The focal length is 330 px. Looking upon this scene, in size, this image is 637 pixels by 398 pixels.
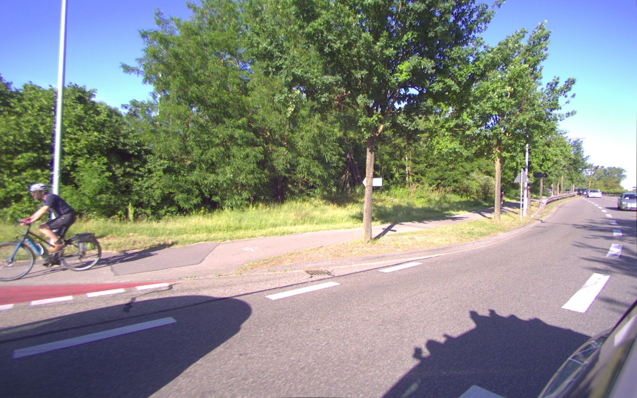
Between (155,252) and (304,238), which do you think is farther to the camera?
(304,238)

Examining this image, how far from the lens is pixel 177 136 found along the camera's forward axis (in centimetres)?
1570

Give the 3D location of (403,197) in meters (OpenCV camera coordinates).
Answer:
(7.84, 0.18, 28.94)

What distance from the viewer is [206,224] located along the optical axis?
12.2m

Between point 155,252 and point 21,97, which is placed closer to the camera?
point 155,252

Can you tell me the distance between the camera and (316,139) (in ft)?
59.1

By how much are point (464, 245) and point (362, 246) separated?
3.54 metres

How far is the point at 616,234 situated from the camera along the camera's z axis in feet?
41.3

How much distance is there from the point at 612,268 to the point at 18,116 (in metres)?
18.8

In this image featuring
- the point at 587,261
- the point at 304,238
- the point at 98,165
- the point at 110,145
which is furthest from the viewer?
the point at 110,145

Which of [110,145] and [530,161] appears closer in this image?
[110,145]

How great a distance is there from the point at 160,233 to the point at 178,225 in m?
1.10

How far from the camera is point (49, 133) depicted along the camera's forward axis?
1196 centimetres

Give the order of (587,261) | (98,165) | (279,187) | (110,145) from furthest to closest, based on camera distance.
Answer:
(279,187) → (110,145) → (98,165) → (587,261)

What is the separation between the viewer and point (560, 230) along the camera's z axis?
1413 centimetres

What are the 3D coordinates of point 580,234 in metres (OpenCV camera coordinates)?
(10.26, 1.47, 12.70)

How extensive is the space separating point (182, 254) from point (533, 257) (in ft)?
29.1

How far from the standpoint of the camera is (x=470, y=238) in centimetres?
1083

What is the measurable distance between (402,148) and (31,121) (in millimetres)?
28472

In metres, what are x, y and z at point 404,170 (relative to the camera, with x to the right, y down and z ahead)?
(9.42, -2.51, 34.45)

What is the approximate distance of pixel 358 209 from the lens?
20.7m

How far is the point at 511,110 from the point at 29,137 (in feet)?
62.2

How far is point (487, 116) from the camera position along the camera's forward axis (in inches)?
730
